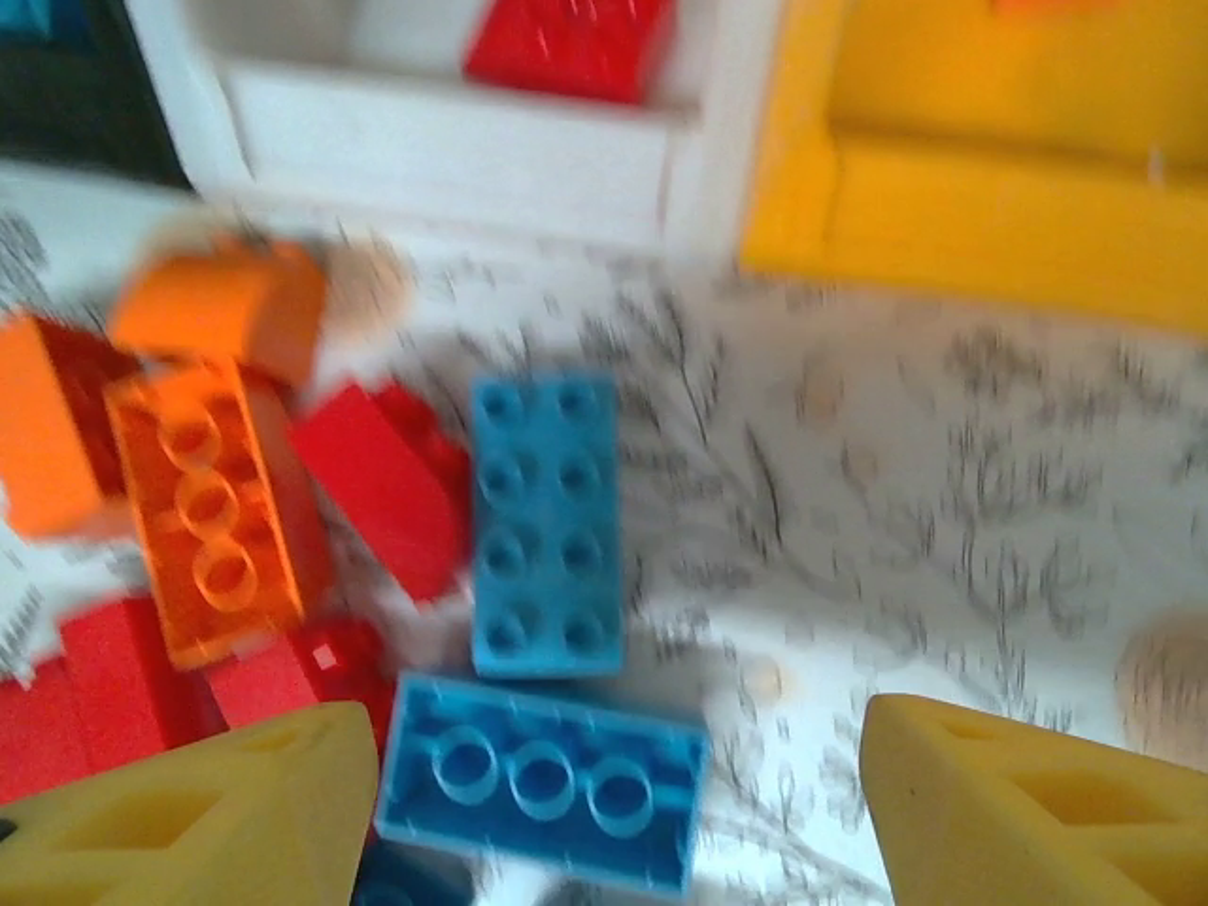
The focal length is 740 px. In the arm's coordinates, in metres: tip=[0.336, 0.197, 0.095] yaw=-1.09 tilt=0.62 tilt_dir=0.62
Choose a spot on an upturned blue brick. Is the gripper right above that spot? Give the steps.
Upturned blue brick: pixel (546, 778)
Spot straight below the gripper: (647, 666)
Error right in the picture ≈ -0.020 m
Error up in the picture ≈ -0.020 m
Picture right, in the arm's axes = (cos(yaw), sin(yaw)) = (cos(-1.09), sin(-1.09)) = (0.462, -0.887)
Picture up, in the arm's axes = (-sin(yaw), cos(yaw)) = (0.887, 0.462)
Move = error right * picture right + error up * picture up = -0.020 * (0.462, -0.887) + (-0.020) * (0.887, 0.462) = (-0.027, 0.009) m
New position = tip + move = (0.336, 0.197) + (-0.027, 0.009) = (0.309, 0.206) m
Distance to move = sqrt((-0.027)^2 + 0.009^2) = 0.028 m
Lined up (within 0.02 m)? 0.028 >= 0.02, so no
